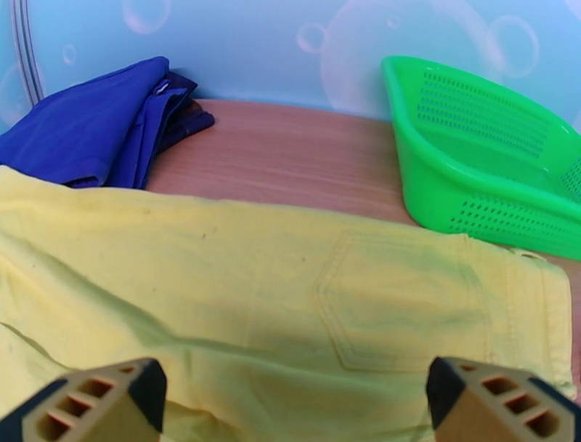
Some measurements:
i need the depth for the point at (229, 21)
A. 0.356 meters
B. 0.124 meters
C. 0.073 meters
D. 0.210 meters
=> A
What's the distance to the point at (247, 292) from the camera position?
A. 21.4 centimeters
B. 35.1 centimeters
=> A
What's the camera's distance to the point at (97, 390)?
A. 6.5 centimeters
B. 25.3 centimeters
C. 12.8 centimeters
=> A
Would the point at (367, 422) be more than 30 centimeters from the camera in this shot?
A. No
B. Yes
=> A
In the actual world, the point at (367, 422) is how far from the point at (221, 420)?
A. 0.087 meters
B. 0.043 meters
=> A
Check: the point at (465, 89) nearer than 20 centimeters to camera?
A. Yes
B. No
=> B
